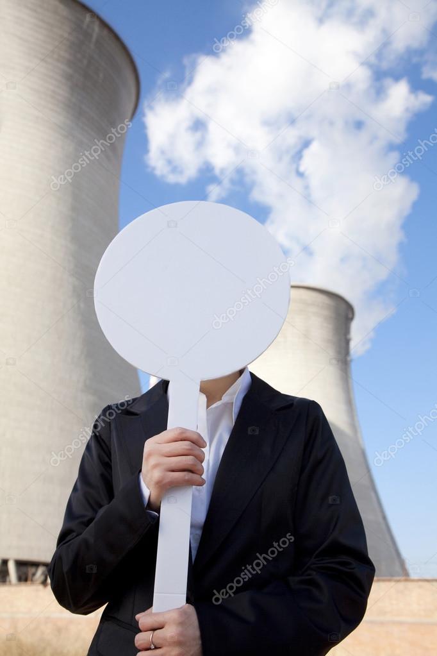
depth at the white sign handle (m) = 1.6
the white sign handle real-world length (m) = 0.4
